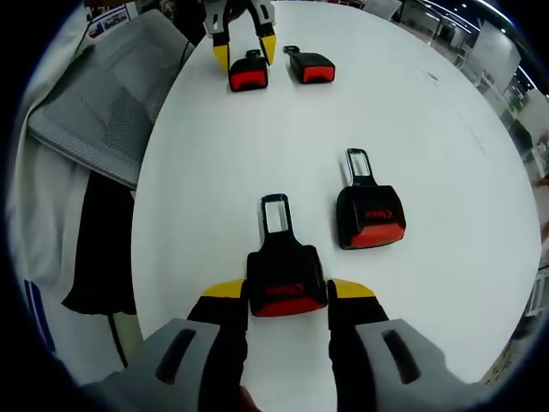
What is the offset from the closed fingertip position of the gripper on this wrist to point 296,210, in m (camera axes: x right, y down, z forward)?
(0.010, -0.058, 0.026)

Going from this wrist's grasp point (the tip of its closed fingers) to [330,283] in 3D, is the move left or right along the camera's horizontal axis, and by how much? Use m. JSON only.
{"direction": "right", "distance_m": 0.028}

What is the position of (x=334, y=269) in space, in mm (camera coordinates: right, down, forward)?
(43, 50, 133)

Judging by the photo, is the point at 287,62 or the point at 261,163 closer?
the point at 261,163

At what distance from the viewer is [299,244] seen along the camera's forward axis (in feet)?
0.43

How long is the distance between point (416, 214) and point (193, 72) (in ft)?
1.41

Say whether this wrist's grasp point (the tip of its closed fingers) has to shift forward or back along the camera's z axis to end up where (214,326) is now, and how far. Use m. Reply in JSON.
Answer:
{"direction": "back", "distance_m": 0.066}

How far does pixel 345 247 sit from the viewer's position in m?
0.13

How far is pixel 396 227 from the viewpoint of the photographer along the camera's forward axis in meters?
0.12

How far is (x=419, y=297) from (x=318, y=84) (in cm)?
29.8

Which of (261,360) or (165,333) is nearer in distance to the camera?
(165,333)

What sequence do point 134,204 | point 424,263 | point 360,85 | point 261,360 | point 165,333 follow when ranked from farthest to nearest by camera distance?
1. point 360,85
2. point 134,204
3. point 424,263
4. point 261,360
5. point 165,333

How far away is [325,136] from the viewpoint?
0.18 m

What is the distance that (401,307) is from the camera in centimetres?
11.6

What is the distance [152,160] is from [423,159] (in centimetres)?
33.8

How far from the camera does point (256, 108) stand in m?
0.20

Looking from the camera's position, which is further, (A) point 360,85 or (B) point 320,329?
(A) point 360,85

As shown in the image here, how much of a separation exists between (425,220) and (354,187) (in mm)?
99

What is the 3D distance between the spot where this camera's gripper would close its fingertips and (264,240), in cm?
4.0

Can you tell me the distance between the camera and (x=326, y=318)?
0.12 metres

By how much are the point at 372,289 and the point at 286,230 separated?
0.289 ft

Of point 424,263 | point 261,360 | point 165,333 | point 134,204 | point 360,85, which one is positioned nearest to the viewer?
point 165,333

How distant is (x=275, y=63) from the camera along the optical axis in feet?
0.83

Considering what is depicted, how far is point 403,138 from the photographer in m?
0.19

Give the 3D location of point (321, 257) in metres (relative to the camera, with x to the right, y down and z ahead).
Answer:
(0.032, 0.041, 0.137)

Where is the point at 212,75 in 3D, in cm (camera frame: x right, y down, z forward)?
(-11.9, -22.9, 24.5)

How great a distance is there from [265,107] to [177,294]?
22.2 cm
